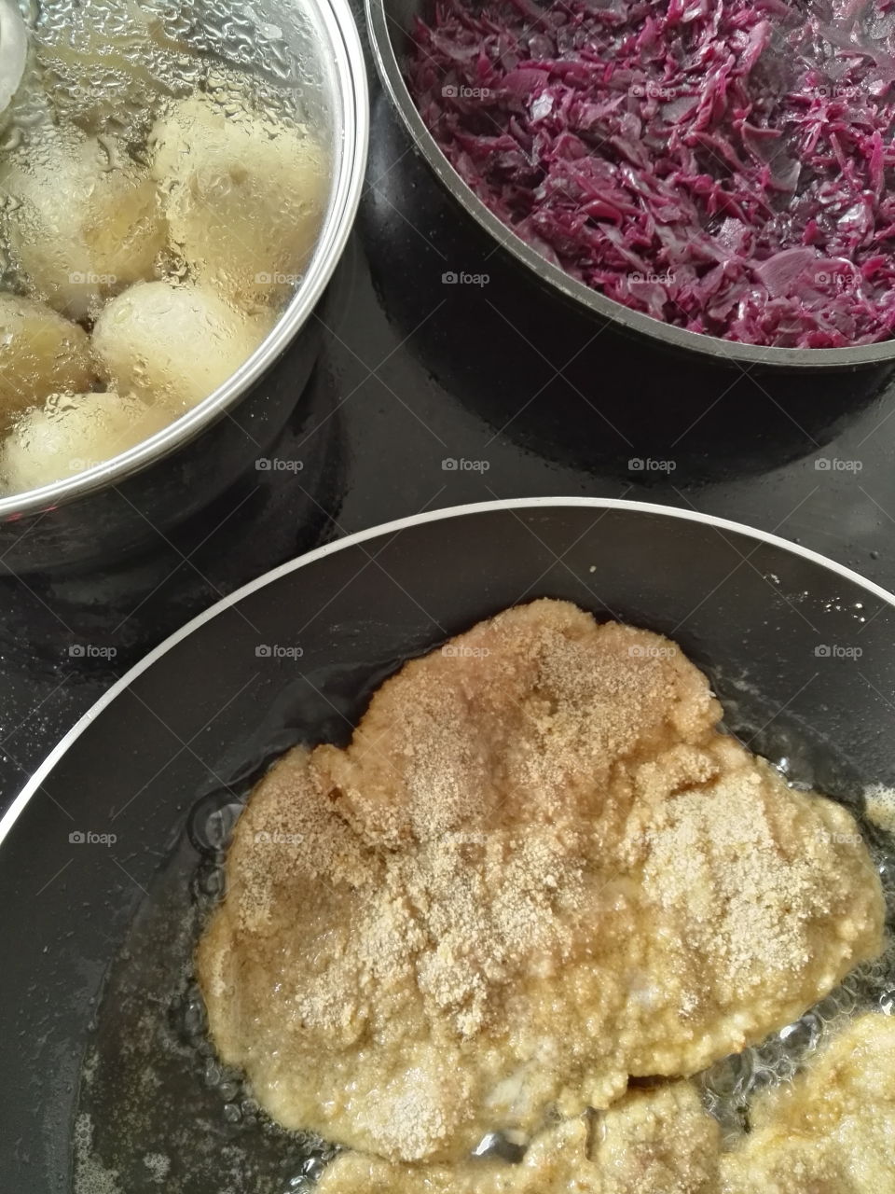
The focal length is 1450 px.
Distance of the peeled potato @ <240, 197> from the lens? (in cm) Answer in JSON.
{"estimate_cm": 42.5}
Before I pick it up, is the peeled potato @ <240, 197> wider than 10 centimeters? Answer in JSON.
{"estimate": false}
